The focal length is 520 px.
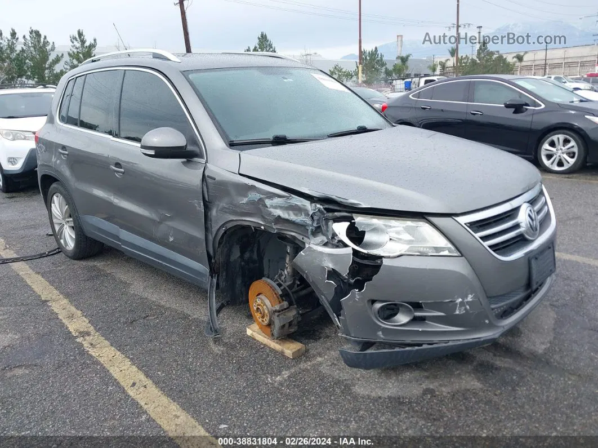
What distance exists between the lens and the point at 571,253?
14.7 ft

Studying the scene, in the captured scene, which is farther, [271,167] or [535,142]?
[535,142]

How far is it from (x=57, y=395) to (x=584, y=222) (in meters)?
5.07

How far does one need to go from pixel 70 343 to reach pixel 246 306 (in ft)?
3.98

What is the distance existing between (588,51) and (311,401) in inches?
3255

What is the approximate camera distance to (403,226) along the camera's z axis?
2.45 metres

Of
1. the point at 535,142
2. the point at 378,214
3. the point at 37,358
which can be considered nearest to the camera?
the point at 378,214

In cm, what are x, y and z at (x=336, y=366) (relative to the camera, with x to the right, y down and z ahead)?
(22, 82, 301)

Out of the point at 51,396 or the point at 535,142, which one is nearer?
the point at 51,396

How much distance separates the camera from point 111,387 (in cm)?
295

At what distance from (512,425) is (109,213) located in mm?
3185

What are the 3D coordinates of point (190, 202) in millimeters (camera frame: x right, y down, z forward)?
(-675, -137, 3264)

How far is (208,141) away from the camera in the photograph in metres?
3.19

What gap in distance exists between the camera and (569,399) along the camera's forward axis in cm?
256

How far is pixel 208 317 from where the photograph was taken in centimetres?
351

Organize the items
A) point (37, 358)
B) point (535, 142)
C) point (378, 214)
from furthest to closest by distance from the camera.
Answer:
point (535, 142) > point (37, 358) > point (378, 214)

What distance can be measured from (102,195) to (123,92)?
824 millimetres

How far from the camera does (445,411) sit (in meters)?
2.55

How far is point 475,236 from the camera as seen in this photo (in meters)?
2.43

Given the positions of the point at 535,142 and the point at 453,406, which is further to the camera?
the point at 535,142

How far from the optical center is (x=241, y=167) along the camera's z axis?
2.97 meters

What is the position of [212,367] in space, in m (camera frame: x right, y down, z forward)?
(-0.51, 0.84, 3.08)

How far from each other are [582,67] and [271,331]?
7523cm
